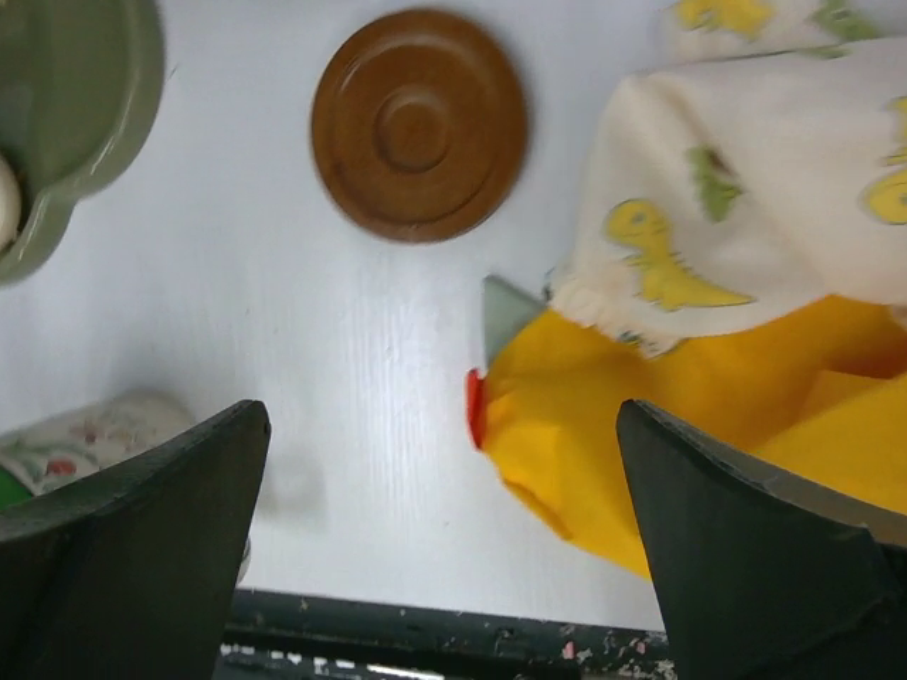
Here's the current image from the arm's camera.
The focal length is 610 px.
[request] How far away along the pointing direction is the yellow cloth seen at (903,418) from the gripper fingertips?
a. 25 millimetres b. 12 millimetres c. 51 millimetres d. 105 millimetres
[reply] a
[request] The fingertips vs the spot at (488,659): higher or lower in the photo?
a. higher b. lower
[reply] a
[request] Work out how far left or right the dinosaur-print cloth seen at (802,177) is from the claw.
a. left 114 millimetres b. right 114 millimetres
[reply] b
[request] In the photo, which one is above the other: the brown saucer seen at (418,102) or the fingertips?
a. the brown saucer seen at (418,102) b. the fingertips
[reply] a
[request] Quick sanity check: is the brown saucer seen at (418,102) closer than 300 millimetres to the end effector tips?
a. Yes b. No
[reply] a
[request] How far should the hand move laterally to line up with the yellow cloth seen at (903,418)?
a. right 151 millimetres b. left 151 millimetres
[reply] a
